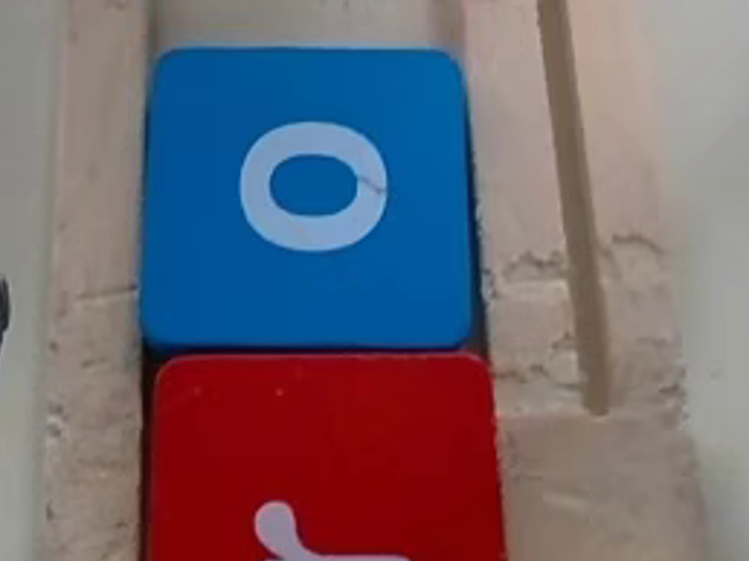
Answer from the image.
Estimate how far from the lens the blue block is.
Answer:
It's roughly 10.8 cm from the lens.
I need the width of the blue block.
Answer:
About 3.1 cm, judging by the image.
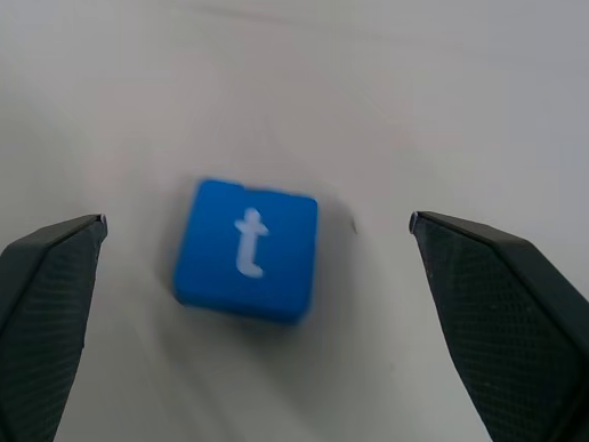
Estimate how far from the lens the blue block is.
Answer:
It's roughly 10.5 cm from the lens.
